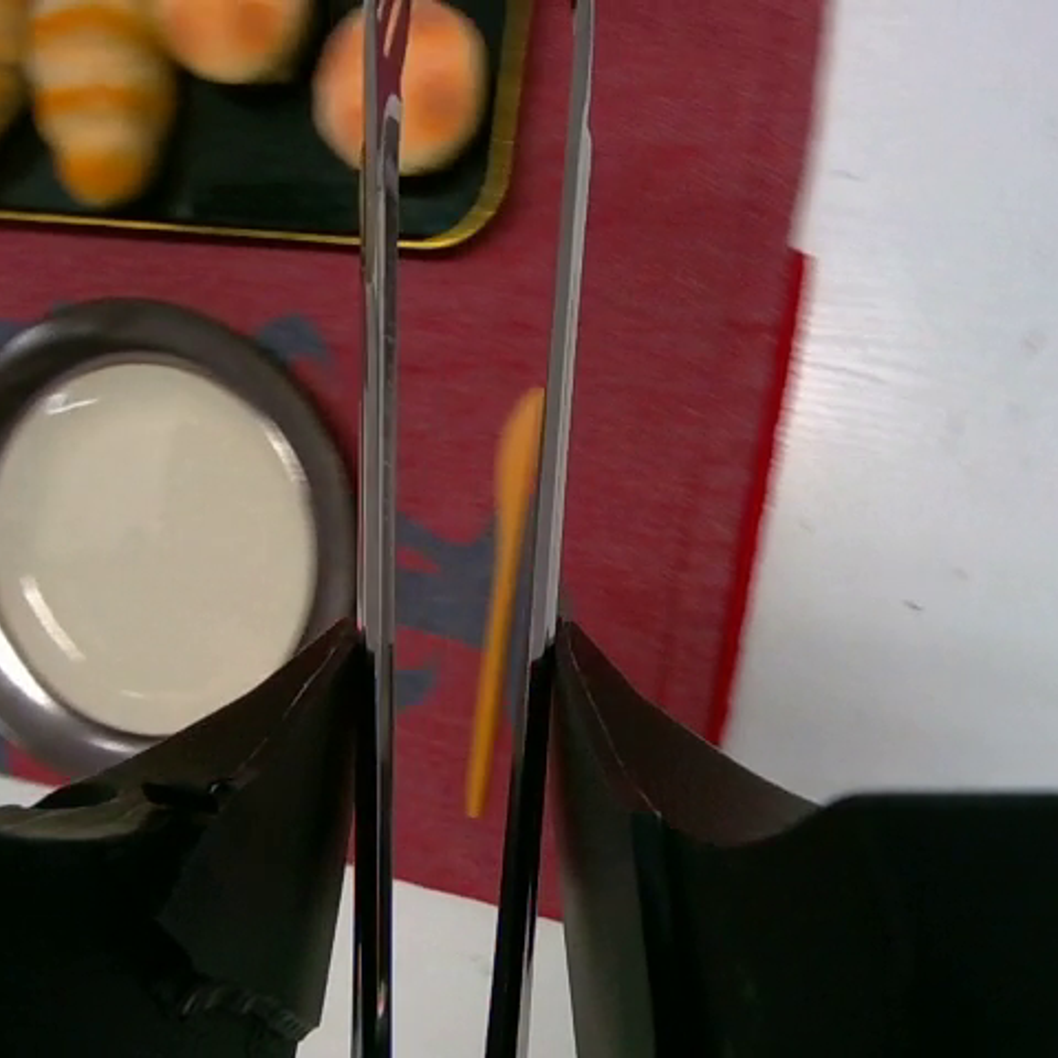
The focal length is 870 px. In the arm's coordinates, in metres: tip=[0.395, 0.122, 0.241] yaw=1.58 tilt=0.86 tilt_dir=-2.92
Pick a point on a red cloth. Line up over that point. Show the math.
Red cloth: pixel (702, 98)
Spot straight below the gripper: (606, 556)
Gap right in the picture ≈ 0.037 m
Gap up in the picture ≈ 0.184 m
Picture right, in the arm's axes = (cos(yaw), sin(yaw)) = (cos(1.58), sin(1.58)) = (-0.009, 1.000)
Picture up, in the arm's axes = (-sin(yaw), cos(yaw)) = (-1.000, -0.009)
Move = gap right * picture right + gap up * picture up = 0.037 * (-0.009, 1.000) + 0.184 * (-1.000, -0.009) = (-0.184, 0.035) m
Target = tip + move = (0.395, 0.122) + (-0.184, 0.035) = (0.211, 0.157) m
Length of the move = sqrt((-0.184)^2 + 0.035^2) = 0.187 m
Lined up already (within 0.02 m)? 0.187 >= 0.02, so no
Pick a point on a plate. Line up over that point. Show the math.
Plate: pixel (144, 519)
Spot straight below the gripper: (606, 556)
Gap right in the picture ≈ -0.215 m
Gap up in the picture ≈ 0.013 m
Picture right, in the arm's axes = (cos(yaw), sin(yaw)) = (cos(1.58), sin(1.58)) = (-0.009, 1.000)
Picture up, in the arm's axes = (-sin(yaw), cos(yaw)) = (-1.000, -0.009)
Move = gap right * picture right + gap up * picture up = -0.215 * (-0.009, 1.000) + 0.013 * (-1.000, -0.009) = (-0.011, -0.215) m
Target = tip + move = (0.395, 0.122) + (-0.011, -0.215) = (0.384, -0.093) m
Length of the move = sqrt((-0.011)^2 + (-0.215)^2) = 0.215 m
Lined up already (within 0.02 m)? 0.215 >= 0.02, so no
